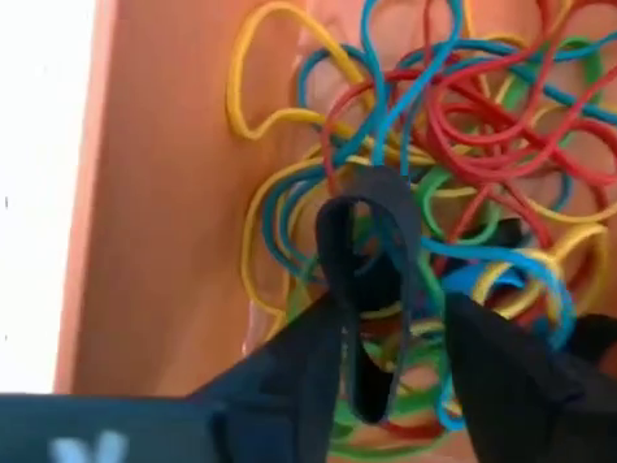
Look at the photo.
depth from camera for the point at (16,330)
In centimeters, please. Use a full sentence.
The camera is separated from the point at (16,330) by 14.8 centimeters.
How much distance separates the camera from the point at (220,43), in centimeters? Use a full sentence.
Seen from the camera, the point at (220,43) lies at a depth of 8.8 centimeters.
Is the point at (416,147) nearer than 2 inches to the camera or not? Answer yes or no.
no
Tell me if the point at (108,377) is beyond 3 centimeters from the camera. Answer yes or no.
yes
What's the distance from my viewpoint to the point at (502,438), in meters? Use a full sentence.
The point at (502,438) lies at roughly 0.069 meters from the camera.
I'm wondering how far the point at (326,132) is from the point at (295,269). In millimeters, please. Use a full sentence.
The segment joining the point at (295,269) and the point at (326,132) has a length of 42 millimeters.
